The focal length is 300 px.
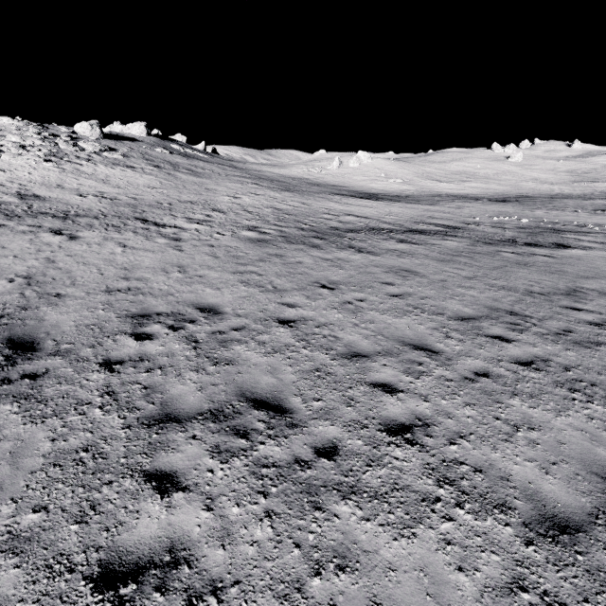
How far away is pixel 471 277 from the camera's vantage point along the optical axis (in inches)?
477

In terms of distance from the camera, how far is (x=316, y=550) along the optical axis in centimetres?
352

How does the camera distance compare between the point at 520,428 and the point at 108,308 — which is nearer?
the point at 520,428

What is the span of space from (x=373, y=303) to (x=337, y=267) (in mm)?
3396

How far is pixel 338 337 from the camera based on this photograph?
7.71 metres

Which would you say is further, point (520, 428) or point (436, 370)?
point (436, 370)

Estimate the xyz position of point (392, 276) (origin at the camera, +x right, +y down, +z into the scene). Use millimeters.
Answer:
(3523, -1062, 11930)

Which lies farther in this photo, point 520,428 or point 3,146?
point 3,146

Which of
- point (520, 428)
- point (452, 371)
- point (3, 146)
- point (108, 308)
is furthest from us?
point (3, 146)

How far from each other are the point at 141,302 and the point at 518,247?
18.9 metres

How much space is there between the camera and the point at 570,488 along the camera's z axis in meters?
4.35

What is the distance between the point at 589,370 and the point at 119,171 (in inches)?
1500

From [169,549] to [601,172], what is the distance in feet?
332

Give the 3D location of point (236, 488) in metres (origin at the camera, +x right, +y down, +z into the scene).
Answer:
(-0.91, 2.52, 4.13)

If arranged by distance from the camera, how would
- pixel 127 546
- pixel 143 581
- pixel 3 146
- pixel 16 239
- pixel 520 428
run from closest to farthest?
pixel 143 581
pixel 127 546
pixel 520 428
pixel 16 239
pixel 3 146

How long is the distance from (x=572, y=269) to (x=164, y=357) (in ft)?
56.0

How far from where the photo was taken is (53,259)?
38.6ft

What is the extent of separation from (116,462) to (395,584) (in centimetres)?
392

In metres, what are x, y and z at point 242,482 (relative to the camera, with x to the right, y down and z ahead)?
(-0.84, 2.49, 4.21)

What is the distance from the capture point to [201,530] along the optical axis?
3.65 m

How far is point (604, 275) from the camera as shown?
1323 cm

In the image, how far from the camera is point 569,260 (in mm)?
15016

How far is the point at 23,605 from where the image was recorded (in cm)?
299
